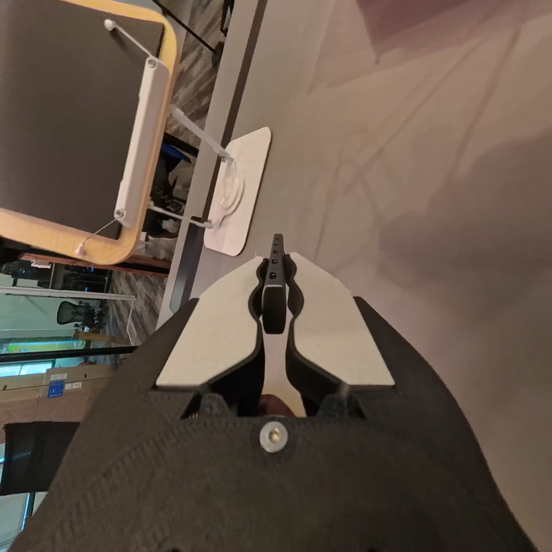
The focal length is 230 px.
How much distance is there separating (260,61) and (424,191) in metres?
0.448

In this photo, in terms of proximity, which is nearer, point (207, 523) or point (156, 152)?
point (207, 523)

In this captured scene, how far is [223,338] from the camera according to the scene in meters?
0.076

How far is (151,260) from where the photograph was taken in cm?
265.2

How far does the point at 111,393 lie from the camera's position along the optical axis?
61 millimetres

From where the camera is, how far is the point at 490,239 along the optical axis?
165mm

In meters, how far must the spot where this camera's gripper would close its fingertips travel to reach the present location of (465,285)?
0.144

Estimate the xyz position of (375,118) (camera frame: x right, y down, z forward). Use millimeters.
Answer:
(106, -168, 246)

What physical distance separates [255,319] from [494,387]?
0.177 metres

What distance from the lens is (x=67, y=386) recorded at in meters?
2.851

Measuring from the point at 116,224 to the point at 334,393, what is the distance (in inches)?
14.12

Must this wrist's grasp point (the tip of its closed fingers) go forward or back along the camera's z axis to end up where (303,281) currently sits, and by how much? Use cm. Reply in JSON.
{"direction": "back", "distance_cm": 4.0}

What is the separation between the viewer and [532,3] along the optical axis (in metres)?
0.165

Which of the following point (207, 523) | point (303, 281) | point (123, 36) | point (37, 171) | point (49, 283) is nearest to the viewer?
point (207, 523)

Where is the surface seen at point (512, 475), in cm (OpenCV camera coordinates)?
(14.5, 12.2, 14.2)

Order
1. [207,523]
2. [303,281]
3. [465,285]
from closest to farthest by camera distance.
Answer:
[207,523] → [303,281] → [465,285]

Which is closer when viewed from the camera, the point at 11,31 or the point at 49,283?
the point at 11,31

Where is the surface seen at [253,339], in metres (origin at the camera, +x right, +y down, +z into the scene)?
(-0.007, 0.021, 0.076)

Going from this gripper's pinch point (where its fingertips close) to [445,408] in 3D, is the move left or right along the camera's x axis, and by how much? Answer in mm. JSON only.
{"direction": "right", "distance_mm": 42}

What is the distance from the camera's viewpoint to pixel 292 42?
378 millimetres

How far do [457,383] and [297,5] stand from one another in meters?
0.571

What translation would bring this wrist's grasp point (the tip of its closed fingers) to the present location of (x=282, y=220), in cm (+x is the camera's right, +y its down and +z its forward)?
(0.9, -6.9, 19.2)

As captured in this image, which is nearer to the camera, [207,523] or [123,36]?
[207,523]

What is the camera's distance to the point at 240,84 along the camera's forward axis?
50.1 cm

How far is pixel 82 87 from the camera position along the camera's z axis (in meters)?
0.309

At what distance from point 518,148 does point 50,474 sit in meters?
1.544

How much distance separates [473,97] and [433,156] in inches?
1.85
